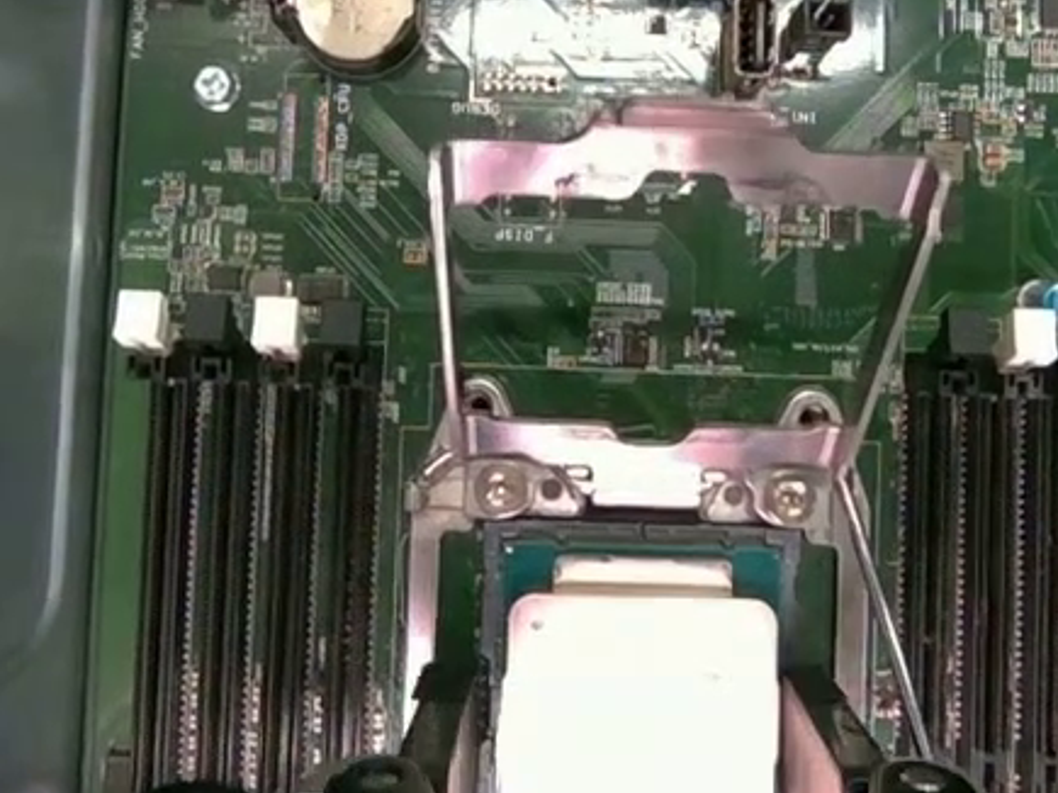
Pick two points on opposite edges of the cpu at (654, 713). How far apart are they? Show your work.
Real size ≈ 4.4 cm
Endpoints: (494, 713), (779, 713)
Size in pixels = 779 − 494 = 285 px
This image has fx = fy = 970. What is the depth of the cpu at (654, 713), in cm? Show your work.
Distance from the camera = focal length × real size ÷ size in pixels = 970 × 4.4 ÷ 285 = 15.0 cm
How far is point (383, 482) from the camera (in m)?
0.159
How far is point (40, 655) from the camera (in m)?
0.148
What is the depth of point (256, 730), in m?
0.155
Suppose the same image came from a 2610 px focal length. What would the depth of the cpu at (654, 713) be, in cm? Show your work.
Distance from the camera = focal length × real size ÷ size in pixels = 2610 × 4.4 ÷ 285 = 40.3 cm
